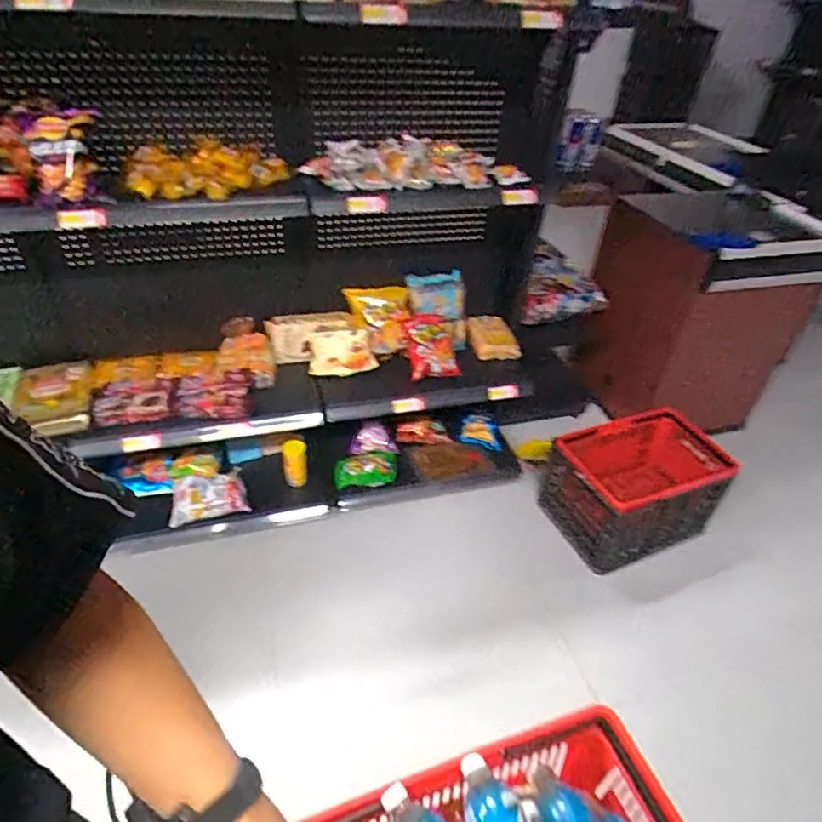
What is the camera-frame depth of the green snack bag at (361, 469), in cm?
186.7
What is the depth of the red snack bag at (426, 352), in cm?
181.2
